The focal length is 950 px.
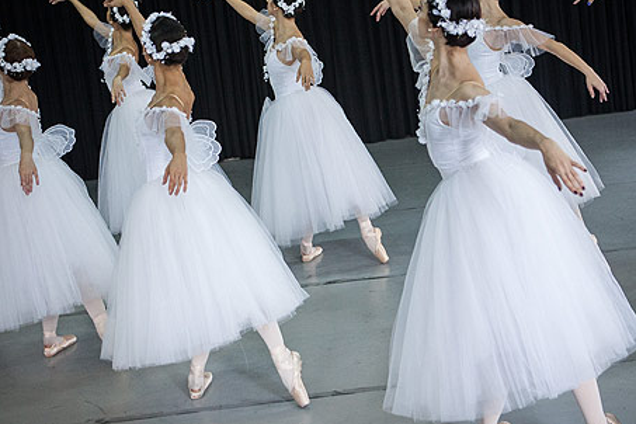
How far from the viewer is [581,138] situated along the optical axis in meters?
7.62

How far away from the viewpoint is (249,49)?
9209 millimetres

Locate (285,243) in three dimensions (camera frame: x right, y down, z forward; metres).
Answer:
(-0.18, 0.18, 5.28)

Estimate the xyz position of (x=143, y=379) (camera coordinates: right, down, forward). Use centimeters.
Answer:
(-73, 70, 400)

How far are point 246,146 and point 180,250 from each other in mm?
5908

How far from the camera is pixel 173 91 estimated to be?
3515mm

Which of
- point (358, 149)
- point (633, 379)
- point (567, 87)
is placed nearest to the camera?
point (633, 379)

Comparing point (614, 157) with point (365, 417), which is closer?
point (365, 417)

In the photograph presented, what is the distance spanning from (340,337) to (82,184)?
4.95 ft

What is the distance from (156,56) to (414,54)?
3.33ft

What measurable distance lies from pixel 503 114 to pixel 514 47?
2.42m

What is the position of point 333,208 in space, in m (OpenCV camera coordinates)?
(0.08, -0.02, 5.09)

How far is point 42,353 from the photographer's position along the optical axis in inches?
179

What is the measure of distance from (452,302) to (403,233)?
2.90 metres

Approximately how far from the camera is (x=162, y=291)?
3482 mm

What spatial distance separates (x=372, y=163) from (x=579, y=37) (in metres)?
4.17

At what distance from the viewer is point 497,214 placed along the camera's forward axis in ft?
8.67

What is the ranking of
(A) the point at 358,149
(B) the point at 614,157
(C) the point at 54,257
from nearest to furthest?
(C) the point at 54,257, (A) the point at 358,149, (B) the point at 614,157

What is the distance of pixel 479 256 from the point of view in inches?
104

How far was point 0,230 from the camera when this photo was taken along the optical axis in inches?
172

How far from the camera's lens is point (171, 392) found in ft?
12.5

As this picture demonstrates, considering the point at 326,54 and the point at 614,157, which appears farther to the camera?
the point at 326,54

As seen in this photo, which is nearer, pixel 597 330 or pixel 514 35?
pixel 597 330
